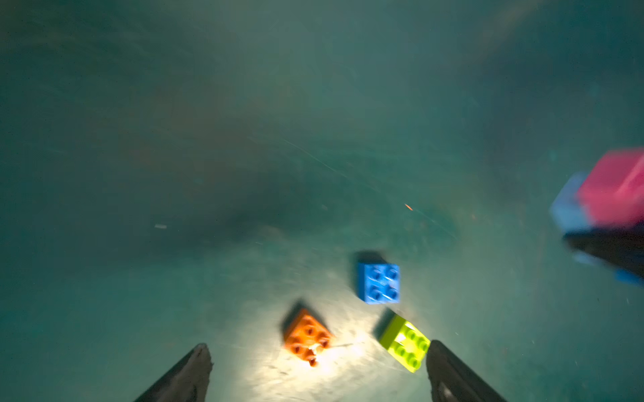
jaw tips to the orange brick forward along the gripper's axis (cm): 5.6
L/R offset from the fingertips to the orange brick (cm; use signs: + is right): -0.9
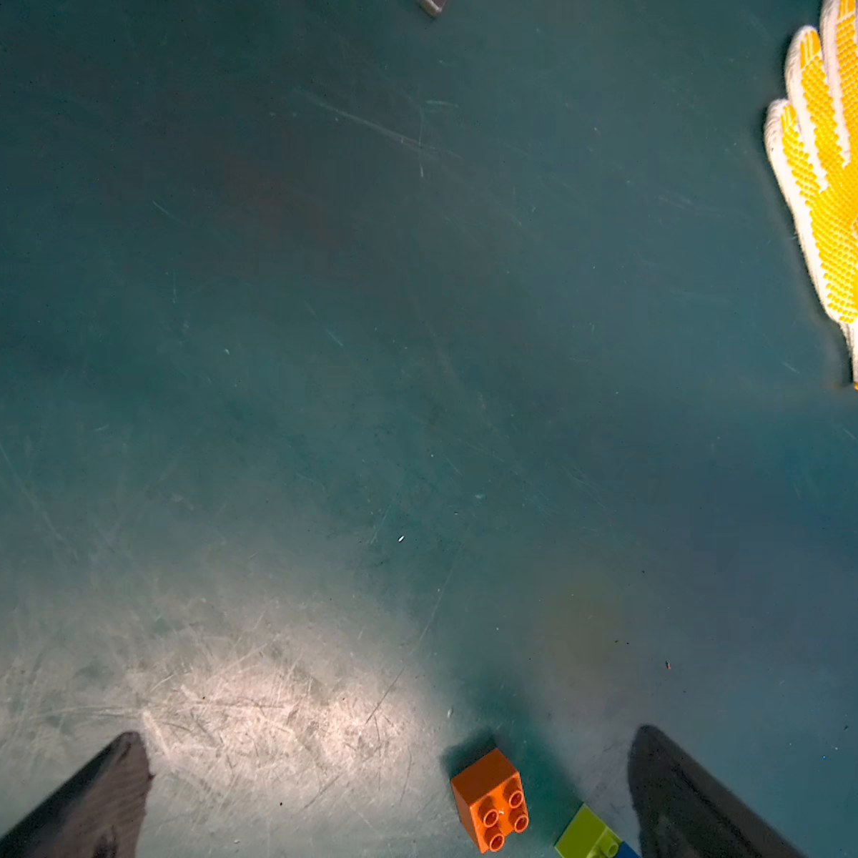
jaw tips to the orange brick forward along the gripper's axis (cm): 8.1
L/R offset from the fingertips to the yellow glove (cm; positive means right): 27.6
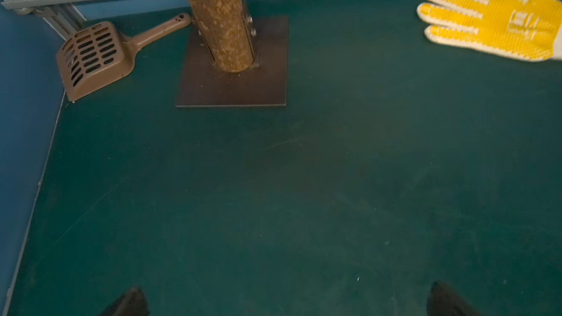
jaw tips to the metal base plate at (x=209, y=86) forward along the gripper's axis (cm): 29.6
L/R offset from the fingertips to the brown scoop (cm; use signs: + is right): -27.0
